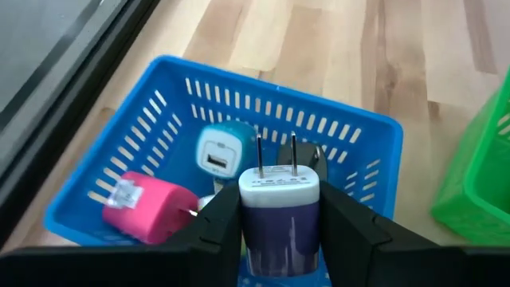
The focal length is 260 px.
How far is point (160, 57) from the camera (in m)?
0.160
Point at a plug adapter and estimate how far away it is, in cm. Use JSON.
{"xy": [279, 187], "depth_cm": 8.2}
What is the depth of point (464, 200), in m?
0.129
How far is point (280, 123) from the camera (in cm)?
16.8
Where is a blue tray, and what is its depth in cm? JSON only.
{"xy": [186, 96], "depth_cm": 18.0}
